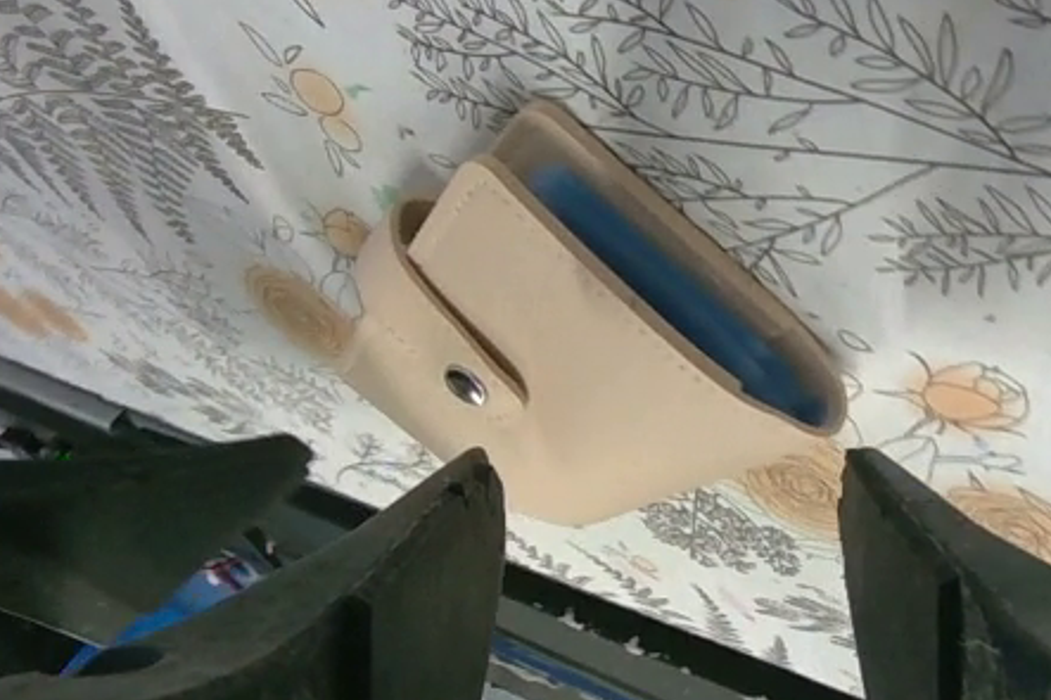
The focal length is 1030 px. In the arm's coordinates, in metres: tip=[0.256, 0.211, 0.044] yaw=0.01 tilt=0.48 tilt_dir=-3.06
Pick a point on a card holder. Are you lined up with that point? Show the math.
Card holder: pixel (516, 357)
Spot straight below the gripper: (785, 272)
Error right in the image ≈ -0.044 m
Error up in the image ≈ -0.025 m
Image right, in the arm's axes = (cos(yaw), sin(yaw)) = (cos(0.01), sin(0.01)) = (1.000, 0.010)
Image up, in the arm's axes = (-sin(yaw), cos(yaw)) = (-0.010, 1.000)
Move = error right * image right + error up * image up = -0.044 * (1.000, 0.010) + (-0.025) * (-0.010, 1.000) = (-0.044, -0.025) m
New position = tip + move = (0.256, 0.211) + (-0.044, -0.025) = (0.212, 0.186) m
Distance to move = sqrt((-0.044)^2 + (-0.025)^2) = 0.051 m
Lined up (within 0.02 m)? 0.051 >= 0.02, so no
